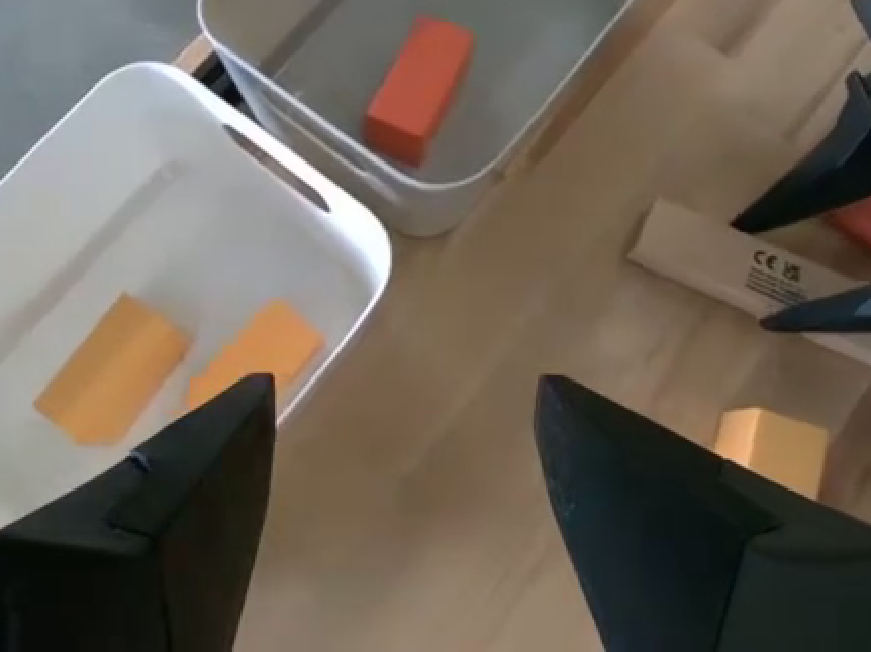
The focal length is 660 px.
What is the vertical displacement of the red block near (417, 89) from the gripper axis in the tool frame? up: 41 mm
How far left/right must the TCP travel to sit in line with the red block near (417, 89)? right: 17 mm
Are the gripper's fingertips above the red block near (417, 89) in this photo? no
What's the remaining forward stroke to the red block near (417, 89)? around 217 mm
